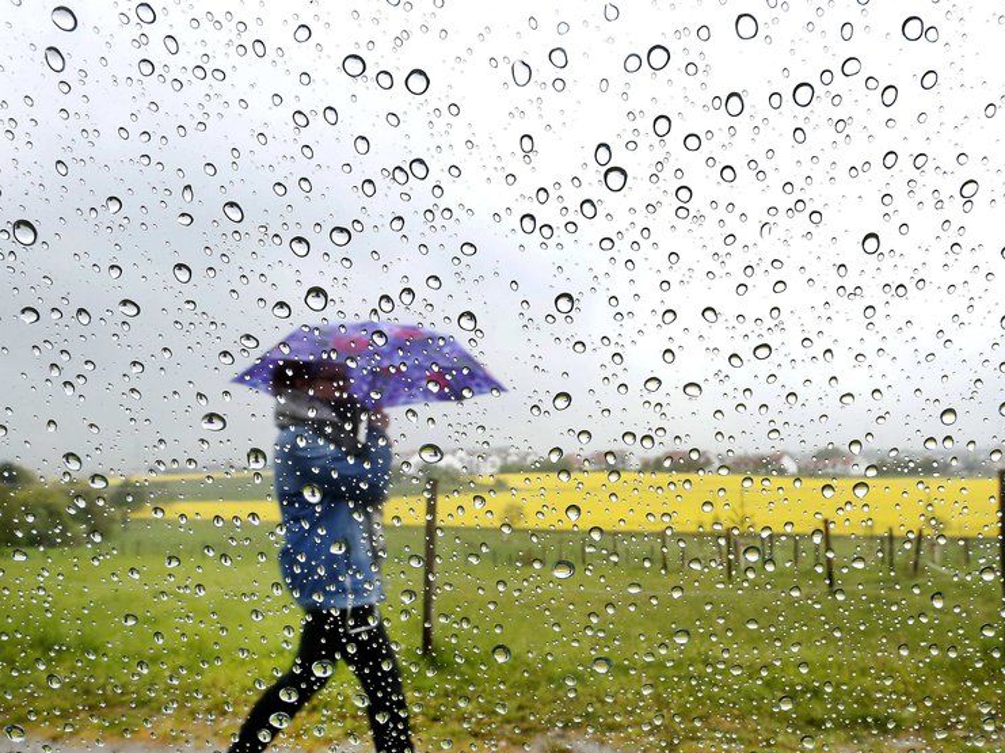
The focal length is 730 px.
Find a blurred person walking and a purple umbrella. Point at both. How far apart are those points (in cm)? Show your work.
Blurred person walking: at (332, 588), depth ~ 256.3 cm
Purple umbrella: at (381, 364), depth ~ 247.1 cm
Offset in the image plane ~ 80.0 cm
Depth offset = 256.3 - 247.1 = 9.2 cm
Total distance = sqrt(offset in the image plane**2 + depth offset**2) = sqrt(80.0**2 + 9.2**2) = 80.5 cm
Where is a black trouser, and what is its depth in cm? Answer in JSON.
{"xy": [316, 673], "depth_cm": 260.5}
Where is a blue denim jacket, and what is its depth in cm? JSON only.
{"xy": [330, 517], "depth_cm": 252.4}
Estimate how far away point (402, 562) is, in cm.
255.1
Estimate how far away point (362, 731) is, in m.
2.65
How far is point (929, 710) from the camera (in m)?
2.64
